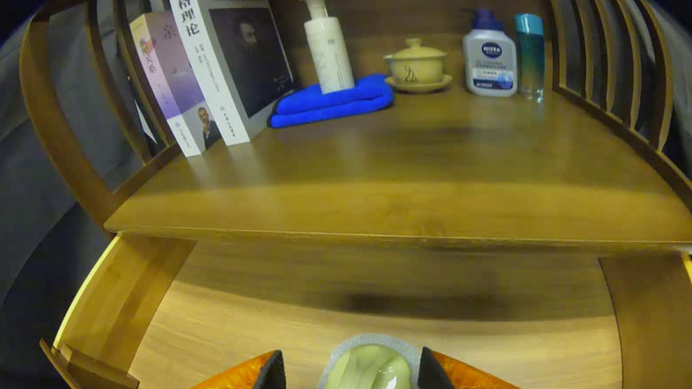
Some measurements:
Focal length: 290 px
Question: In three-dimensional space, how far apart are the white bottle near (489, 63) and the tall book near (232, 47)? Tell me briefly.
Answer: approx 0.283 m

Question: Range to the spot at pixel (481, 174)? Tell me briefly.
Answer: Its depth is about 0.167 m.

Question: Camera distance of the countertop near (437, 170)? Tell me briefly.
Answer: Somewhere near 0.181 m.

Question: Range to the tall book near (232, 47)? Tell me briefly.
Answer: 0.261 m.

